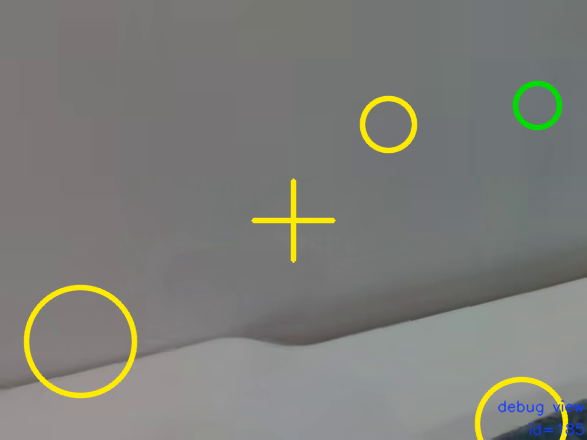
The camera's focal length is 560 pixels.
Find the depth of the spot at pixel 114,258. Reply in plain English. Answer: Its depth is about 30.9 cm.
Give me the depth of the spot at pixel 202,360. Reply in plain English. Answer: I'd estimate 36.0 cm.
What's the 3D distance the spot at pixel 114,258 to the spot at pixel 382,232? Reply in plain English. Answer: That's roughly 16.4 cm.
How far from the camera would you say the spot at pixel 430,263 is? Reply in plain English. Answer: Close to 38.6 cm.
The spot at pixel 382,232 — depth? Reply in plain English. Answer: Somewhere near 35.6 cm.
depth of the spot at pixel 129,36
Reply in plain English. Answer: Roughly 24.5 cm.
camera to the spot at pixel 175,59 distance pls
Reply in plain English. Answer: I'd estimate 25.4 cm.
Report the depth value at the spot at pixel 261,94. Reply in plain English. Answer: It's roughly 27.5 cm from the lens.
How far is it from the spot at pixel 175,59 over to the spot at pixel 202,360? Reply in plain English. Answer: Straight line: 19.4 cm.
